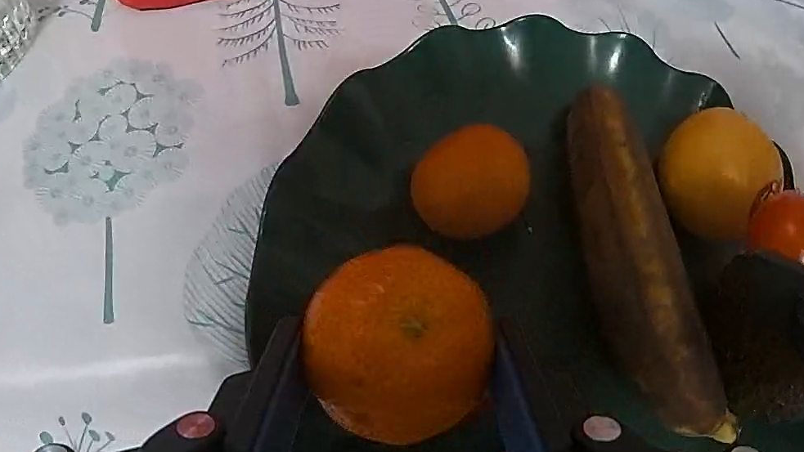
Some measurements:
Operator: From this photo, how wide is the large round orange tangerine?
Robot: Somewhere near 1.6in.
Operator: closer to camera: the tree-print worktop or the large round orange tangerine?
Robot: Closer: the large round orange tangerine
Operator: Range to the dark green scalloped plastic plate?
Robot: 7.8in.
